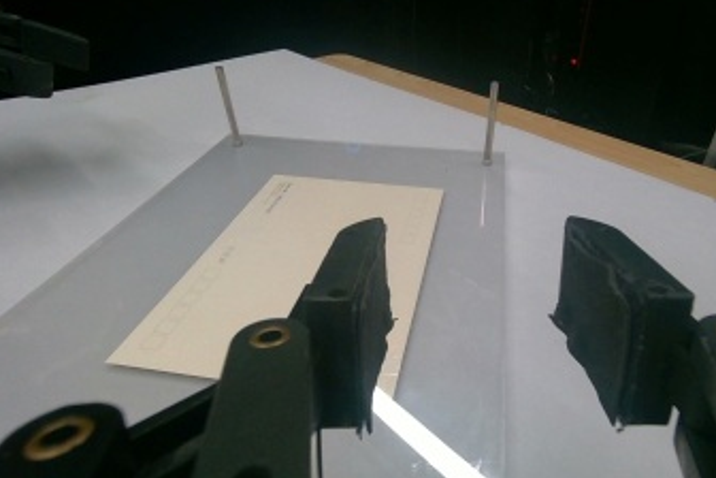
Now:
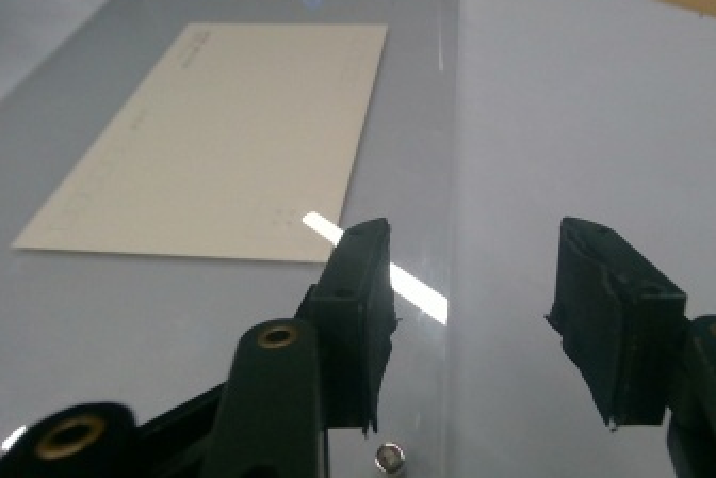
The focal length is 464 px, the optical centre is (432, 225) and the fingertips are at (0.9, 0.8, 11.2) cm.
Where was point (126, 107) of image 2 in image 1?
[216, 243]
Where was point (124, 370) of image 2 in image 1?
out of view
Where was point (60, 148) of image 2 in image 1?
[157, 275]
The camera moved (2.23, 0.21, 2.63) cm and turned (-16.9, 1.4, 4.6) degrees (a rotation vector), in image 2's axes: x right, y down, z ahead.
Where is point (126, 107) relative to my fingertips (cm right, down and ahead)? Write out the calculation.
Match in image 1: (216, 243)
Lens distortion: small
With the camera's turn undone = (216, 243) rotated by (16.9, -1.4, -4.6) degrees = (192, 122)
Disparity in x = 192 - 126 = 66 px
Pixels from centre = 192 - 432 = -240 px
Depth = (focal length * move right - pixels from centre * move ahead) / disparity = (464 * 2.23 - (-240) * 2.63) / 66 = (1034.72 - (-631.2)) / 66 = 1665.92 / 66 = 25.2 cm
Right of the camera ~ -16.8 cm
Down from the camera ~ -6.5 cm
From the fingertips = (right, down, depth) - fingertips = (-16.8, -6.5, 25.2) - (0.9, 0.8, 11.2) = (-17.7, -7.3, 14.0) cm
Between the fingers? no
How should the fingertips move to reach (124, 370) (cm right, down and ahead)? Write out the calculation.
Match in image 1: out of view, so can't triangulate
Depth ~ 15.5 cm
Right of the camera = (x - centre x) * depth / focal length = (124 - 432) * 15.5 / 464 = -10.3 cm
Down from the camera = (y - centre y) * depth / focal length = (370 - 225) * 15.5 / 464 = 4.8 cm
From the fingertips = (right, down, depth) - fingertips = (-10.3, 4.8, 15.5) - (0.9, 0.8, 11.2) = (-11.2, 4.0, 4.3) cm
Between the fingers? no
